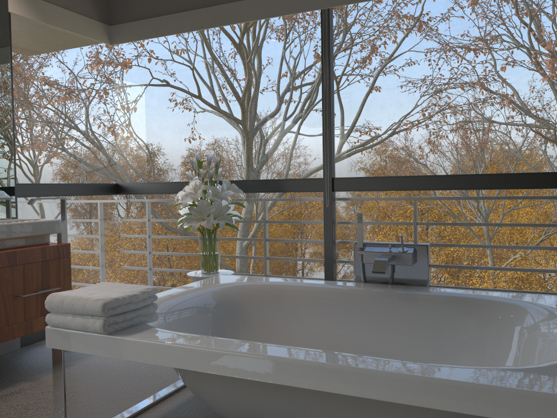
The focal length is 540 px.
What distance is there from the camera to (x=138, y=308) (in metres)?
2.07

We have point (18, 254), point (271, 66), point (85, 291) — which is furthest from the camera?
point (271, 66)

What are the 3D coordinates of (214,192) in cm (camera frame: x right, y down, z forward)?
(-40, -10, 335)

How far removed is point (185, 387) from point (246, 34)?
14.5 metres

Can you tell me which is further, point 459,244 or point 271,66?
point 459,244

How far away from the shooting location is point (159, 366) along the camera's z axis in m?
3.10

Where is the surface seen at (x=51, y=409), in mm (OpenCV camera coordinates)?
(-1069, 944, 2506)

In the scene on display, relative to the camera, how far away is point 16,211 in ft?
11.3

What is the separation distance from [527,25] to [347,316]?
14.9m

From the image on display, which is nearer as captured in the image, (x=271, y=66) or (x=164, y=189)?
(x=164, y=189)

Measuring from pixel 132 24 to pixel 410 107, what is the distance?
262cm

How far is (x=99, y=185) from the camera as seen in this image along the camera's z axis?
163 inches

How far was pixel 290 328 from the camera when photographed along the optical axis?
2802 mm

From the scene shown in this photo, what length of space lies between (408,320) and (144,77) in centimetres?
529

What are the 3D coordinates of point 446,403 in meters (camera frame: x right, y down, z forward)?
(0.45, 0.52, 1.44)

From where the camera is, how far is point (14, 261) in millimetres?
2890

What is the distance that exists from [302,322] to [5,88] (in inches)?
93.2

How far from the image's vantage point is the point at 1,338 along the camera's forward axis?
282 cm

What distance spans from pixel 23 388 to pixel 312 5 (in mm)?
2853

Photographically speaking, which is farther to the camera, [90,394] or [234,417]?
[90,394]

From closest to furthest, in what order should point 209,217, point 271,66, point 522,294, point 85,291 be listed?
1. point 85,291
2. point 522,294
3. point 209,217
4. point 271,66

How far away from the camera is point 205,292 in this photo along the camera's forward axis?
2.78 meters

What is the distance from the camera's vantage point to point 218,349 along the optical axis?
1736 mm
